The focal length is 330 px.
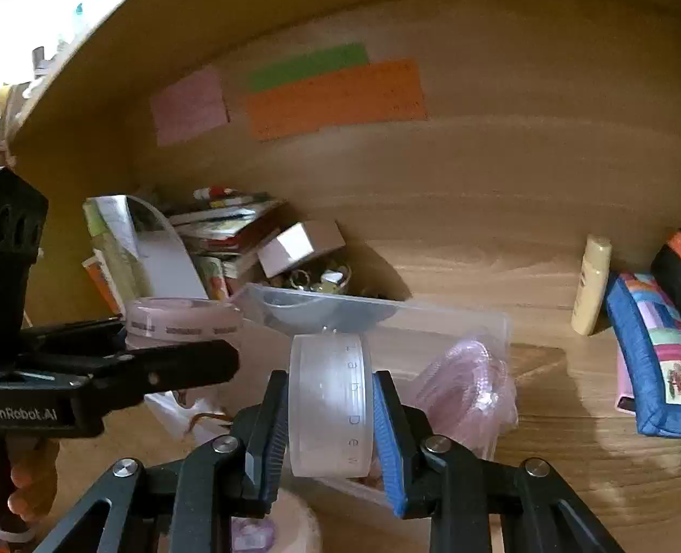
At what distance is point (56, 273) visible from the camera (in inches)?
13.76

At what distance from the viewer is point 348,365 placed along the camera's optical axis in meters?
0.125

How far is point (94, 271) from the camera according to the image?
0.406 m

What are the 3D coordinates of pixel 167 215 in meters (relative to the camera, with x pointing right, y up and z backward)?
(-0.237, 0.087, -0.413)

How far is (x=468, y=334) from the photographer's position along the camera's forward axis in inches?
9.66

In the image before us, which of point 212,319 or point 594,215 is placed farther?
point 594,215

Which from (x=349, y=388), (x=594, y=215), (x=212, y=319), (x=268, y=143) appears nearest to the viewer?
(x=349, y=388)

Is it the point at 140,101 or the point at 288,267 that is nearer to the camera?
the point at 288,267

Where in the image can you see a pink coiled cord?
[462, 382]

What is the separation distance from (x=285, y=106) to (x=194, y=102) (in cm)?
14.4

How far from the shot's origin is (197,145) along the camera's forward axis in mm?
411

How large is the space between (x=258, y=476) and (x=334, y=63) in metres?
0.356

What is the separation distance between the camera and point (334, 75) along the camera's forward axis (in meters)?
0.306

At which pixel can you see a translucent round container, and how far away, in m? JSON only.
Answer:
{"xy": [329, 407], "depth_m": 0.116}

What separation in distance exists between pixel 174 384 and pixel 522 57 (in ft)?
1.176

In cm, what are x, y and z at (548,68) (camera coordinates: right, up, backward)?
(19.4, 19.7, -21.9)

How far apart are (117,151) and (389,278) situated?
480 millimetres

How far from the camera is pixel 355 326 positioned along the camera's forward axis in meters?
0.305

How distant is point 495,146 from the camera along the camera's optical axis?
0.927ft
